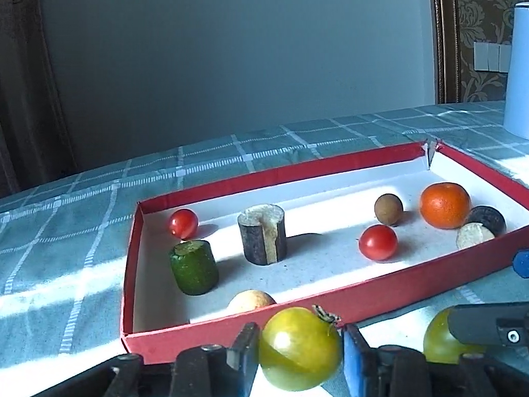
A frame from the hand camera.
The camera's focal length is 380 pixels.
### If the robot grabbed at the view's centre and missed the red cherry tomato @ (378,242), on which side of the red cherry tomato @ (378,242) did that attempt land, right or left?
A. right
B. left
B.

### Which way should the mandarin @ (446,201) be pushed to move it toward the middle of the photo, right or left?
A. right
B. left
B.

